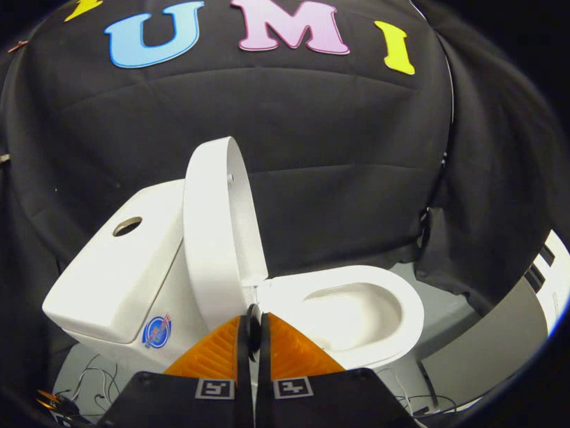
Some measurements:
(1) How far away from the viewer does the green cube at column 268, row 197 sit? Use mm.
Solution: No green cube in this image.
(2) I'd like the distance from the camera to the spot at column 351, row 83. Use mm.
Solution: Roughly 606 millimetres.
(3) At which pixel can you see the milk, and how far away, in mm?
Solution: Not in frame.
(4) distance the bare bowl at column 360, row 310 and the spot at column 295, row 200
Use mm.
Solution: Roughly 449 millimetres.
